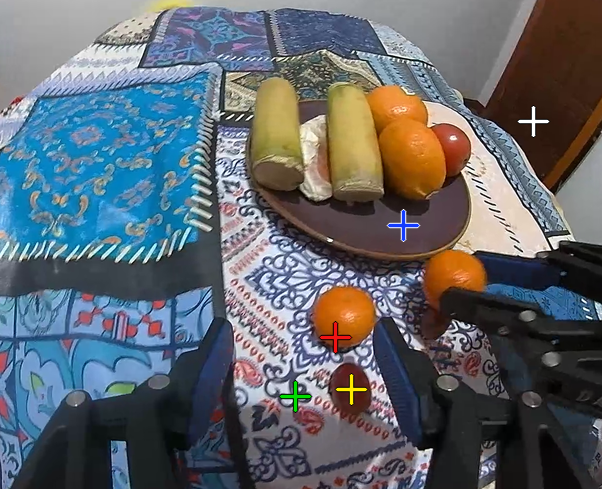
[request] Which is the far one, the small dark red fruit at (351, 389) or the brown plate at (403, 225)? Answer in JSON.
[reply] {"value": "brown plate"}
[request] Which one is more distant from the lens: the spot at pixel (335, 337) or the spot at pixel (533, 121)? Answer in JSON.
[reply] {"value": "spot at pixel (533, 121)"}
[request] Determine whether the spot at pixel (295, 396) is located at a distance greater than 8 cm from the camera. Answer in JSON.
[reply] {"value": true}
